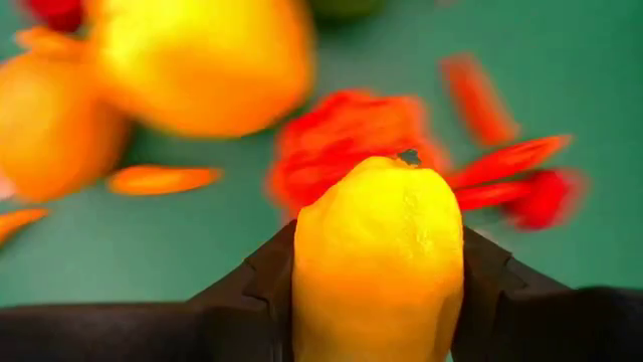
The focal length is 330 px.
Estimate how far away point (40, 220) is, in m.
0.204
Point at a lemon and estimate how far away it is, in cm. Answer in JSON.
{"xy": [378, 277], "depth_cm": 7.0}
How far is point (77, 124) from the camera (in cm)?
15.6
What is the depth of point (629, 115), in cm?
19.7
